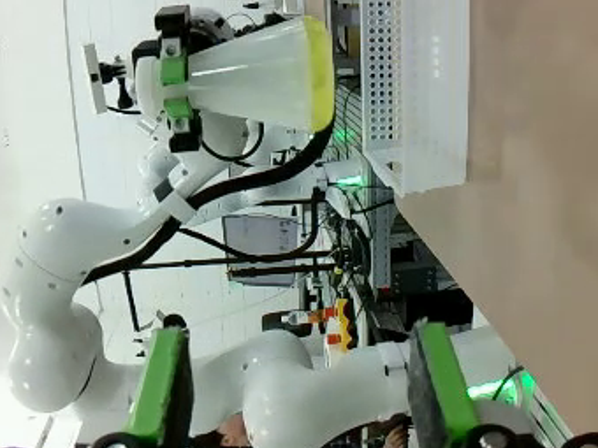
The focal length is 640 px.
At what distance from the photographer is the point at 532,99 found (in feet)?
1.64

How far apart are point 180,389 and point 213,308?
419.0 cm

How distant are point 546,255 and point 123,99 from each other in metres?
0.45

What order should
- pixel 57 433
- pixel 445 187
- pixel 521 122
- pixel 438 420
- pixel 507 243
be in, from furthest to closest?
pixel 57 433, pixel 445 187, pixel 507 243, pixel 521 122, pixel 438 420

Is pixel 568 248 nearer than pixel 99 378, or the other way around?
pixel 568 248

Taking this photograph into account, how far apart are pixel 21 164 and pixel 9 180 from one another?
5.83 inches

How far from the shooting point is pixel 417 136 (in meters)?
0.67

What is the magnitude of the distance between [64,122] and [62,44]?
0.53 meters

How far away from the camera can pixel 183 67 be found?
0.54 meters

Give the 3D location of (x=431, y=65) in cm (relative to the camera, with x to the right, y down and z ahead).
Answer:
(13.8, -16.3, 63.6)

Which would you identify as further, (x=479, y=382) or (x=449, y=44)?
(x=479, y=382)

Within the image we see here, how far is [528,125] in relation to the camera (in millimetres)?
513

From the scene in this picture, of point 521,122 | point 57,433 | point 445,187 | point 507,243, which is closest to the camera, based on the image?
point 521,122

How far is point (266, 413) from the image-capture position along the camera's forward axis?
0.80 m

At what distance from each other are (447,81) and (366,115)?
197 millimetres

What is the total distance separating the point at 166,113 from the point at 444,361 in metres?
0.47

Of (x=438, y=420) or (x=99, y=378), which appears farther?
(x=99, y=378)

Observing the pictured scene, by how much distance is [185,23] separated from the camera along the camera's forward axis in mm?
539

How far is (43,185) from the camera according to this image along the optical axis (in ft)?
13.71

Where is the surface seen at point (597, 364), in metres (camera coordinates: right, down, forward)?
(0.217, 0.105, 0.424)

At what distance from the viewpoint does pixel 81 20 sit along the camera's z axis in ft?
12.78

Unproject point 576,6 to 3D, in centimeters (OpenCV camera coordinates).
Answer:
(20.1, -15.4, 41.0)

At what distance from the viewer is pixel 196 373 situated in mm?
868
